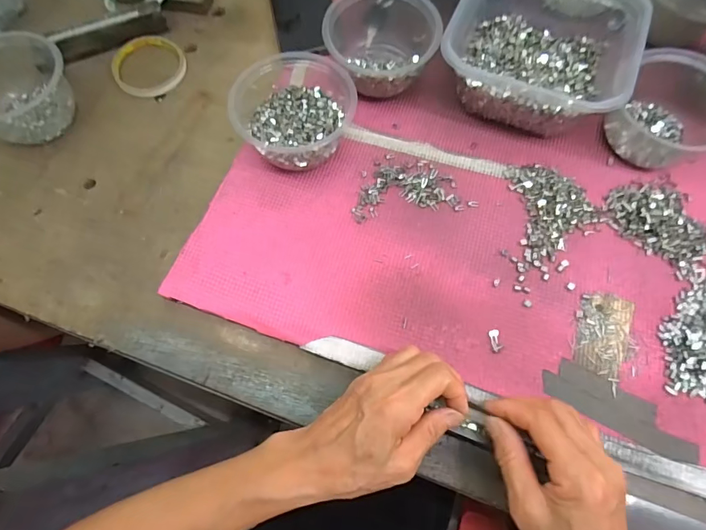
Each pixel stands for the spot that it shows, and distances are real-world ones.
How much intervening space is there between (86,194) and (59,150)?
68mm

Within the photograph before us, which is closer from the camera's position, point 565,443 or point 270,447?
point 565,443

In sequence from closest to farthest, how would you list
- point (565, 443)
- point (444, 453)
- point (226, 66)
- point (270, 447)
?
1. point (565, 443)
2. point (270, 447)
3. point (444, 453)
4. point (226, 66)

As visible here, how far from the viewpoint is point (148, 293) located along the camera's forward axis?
0.395 meters

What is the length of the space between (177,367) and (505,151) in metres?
0.379

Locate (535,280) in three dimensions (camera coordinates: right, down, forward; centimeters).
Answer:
(16.4, 1.4, 38.5)

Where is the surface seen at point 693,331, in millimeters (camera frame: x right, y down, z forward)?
(288, 56, 362)

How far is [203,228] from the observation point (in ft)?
1.347

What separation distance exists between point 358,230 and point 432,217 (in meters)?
0.073

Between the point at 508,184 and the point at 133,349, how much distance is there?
0.383 metres

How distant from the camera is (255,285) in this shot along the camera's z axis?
38.8 cm

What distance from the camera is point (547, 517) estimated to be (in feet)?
0.839

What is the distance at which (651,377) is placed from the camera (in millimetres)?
352

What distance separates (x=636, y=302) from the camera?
14.84 inches

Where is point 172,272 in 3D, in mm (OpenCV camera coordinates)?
(-164, 6, 388)

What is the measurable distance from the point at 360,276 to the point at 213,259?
13.7 cm

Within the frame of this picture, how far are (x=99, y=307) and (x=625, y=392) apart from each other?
1.500ft

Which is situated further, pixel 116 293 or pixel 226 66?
pixel 226 66

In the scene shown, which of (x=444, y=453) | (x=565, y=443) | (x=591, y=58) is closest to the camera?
(x=565, y=443)

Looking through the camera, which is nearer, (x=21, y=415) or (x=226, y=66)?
(x=226, y=66)

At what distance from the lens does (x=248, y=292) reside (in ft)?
1.264

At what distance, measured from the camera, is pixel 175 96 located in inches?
19.17

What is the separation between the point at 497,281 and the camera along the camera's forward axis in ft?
1.259
